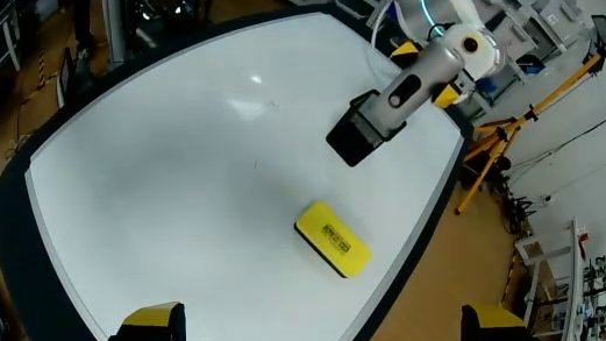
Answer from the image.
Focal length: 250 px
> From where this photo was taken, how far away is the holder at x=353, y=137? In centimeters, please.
37.0
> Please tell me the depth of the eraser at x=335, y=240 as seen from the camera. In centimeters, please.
32.4
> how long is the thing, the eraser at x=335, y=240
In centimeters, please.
11.2
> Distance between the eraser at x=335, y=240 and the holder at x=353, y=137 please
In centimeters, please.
16.0
